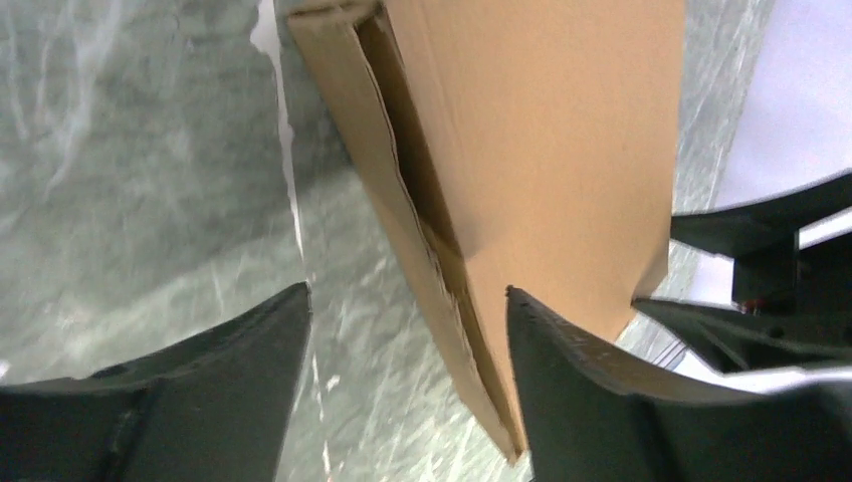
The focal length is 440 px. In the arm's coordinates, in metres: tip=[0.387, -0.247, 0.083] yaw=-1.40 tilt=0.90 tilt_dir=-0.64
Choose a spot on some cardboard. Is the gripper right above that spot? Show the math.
Cardboard: at (501, 99)
Where the gripper would land: (317, 250)
Offset right in the picture ~ 0.039 m
Offset up in the picture ~ 0.064 m
Picture right, in the arm's axes = (cos(yaw), sin(yaw)) = (cos(-1.40), sin(-1.40)) = (0.170, -0.985)
Picture up, in the arm's axes = (-sin(yaw), cos(yaw)) = (0.985, 0.170)
Move = offset right * picture right + offset up * picture up = 0.039 * (0.170, -0.985) + 0.064 * (0.985, 0.170) = (0.070, -0.028) m
Goal = tip + move = (0.387, -0.247) + (0.070, -0.028) = (0.457, -0.275) m
Length of the move = sqrt(0.070**2 + (-0.028)**2) = 0.075 m
Lined up (within 0.02 m)? 0.075 >= 0.02, so no
